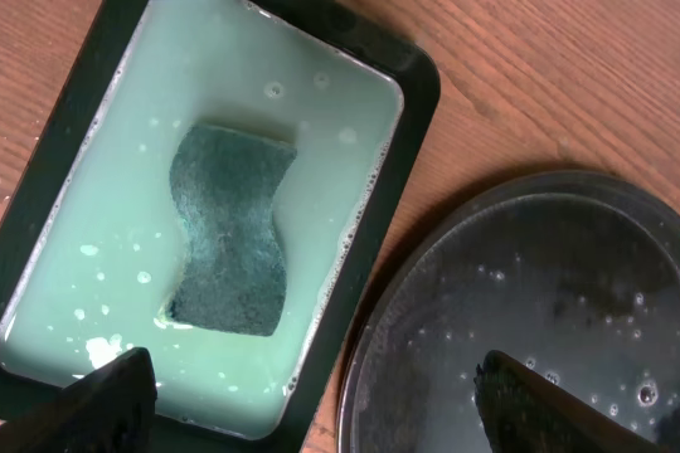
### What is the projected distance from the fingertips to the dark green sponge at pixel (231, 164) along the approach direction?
Roughly 15 cm.

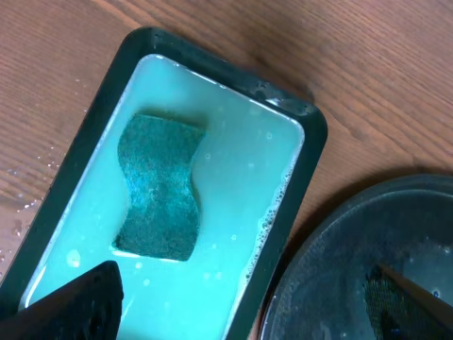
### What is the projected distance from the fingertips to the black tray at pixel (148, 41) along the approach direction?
Roughly 21 cm.

